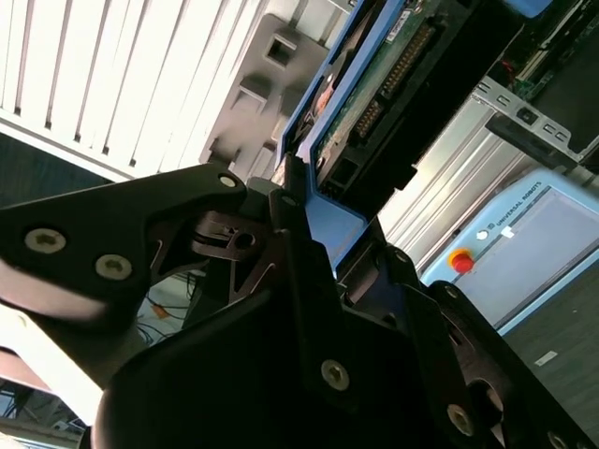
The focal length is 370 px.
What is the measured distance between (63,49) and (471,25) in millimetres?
508

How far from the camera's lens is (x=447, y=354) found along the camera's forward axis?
89mm

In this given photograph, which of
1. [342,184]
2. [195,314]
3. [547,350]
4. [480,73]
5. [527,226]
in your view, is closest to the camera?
[480,73]

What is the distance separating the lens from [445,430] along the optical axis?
0.228 ft

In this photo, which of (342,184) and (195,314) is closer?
(342,184)

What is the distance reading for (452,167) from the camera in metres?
0.527

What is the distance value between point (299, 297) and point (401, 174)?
2.97 inches

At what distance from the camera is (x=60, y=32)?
0.443 meters

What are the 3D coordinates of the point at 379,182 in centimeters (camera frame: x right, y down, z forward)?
(3.0, -1.4, 13.9)

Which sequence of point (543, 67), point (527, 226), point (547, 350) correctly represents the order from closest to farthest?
point (543, 67), point (527, 226), point (547, 350)

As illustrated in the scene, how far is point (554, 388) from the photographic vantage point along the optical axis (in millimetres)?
2159

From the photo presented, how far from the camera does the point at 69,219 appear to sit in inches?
2.96

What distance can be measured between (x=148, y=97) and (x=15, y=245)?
0.474 metres

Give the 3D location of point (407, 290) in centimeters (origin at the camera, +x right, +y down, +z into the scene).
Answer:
(3.1, 2.0, 10.7)

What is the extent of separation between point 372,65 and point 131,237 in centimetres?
10.9

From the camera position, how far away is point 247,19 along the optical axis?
1.420 ft

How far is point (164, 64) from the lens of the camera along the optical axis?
0.460 m

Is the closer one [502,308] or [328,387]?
[328,387]

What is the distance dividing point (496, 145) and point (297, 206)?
1.591 feet

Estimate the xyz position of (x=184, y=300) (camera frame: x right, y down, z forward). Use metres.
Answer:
(-0.488, 0.340, 1.591)

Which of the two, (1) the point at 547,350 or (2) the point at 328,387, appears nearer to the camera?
(2) the point at 328,387

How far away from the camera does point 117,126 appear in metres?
0.507

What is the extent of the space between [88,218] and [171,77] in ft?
1.470
